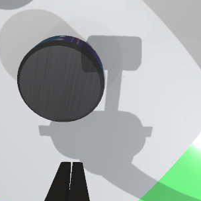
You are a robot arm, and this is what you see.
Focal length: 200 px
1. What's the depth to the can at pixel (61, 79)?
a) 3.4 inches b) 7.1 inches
b)
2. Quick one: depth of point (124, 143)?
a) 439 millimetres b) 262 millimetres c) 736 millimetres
b)
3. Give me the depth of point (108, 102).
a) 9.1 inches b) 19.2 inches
a)
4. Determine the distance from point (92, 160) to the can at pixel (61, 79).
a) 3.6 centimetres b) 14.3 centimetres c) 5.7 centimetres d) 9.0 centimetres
b)
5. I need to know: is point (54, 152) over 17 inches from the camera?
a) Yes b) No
b)
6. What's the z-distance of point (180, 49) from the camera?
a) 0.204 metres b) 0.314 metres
a)
